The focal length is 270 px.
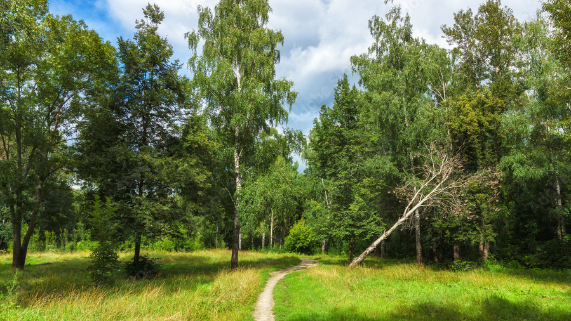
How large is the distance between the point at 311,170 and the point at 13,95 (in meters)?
28.9

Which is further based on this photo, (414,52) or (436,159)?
(414,52)

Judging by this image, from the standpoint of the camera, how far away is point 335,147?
20.9 metres

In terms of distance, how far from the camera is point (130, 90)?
13.6 m

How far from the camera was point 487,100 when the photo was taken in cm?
1861

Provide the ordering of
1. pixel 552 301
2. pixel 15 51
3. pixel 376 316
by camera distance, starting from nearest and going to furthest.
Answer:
pixel 376 316 → pixel 552 301 → pixel 15 51

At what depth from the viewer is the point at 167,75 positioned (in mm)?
14774

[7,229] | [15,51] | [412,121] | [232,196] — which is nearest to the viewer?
[15,51]

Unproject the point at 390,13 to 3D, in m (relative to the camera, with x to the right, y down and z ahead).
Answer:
(9.09, -12.78, 23.65)

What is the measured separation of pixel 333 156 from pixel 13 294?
18071 millimetres

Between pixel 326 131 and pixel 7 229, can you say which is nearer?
pixel 326 131

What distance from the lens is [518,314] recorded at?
839 cm

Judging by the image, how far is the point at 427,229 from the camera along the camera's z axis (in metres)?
21.1

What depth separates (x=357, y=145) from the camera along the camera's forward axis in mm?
20740

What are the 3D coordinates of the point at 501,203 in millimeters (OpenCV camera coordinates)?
(16366, 3236, 20897)

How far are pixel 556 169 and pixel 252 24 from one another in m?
22.7

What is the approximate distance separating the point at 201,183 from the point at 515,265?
21.2m

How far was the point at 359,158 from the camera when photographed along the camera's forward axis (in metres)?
20.6

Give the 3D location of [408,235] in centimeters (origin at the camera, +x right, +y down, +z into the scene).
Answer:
(1198, 734, 2694)

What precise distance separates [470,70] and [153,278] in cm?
2739

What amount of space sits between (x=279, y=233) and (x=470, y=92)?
33.0 metres

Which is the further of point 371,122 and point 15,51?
point 371,122

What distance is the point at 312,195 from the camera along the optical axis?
36.3 metres
